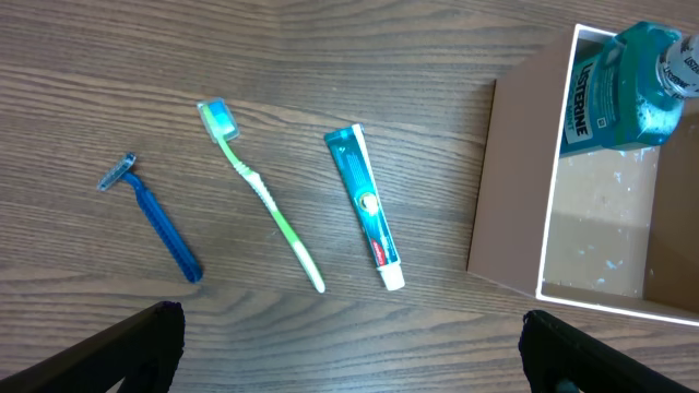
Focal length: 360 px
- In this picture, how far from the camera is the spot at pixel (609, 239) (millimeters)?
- About 341 millimeters
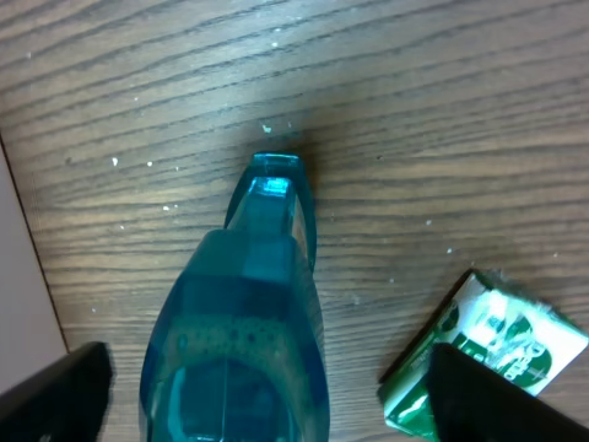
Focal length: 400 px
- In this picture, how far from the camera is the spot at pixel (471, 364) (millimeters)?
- About 81 millimeters
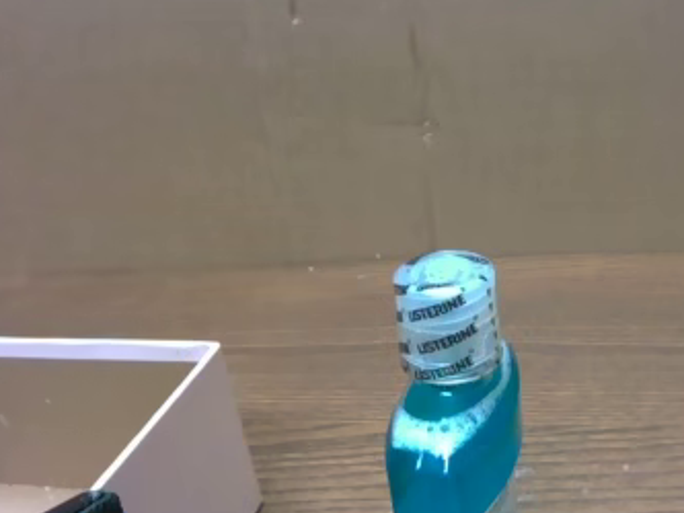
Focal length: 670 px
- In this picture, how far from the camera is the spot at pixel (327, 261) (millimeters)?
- About 663 millimeters
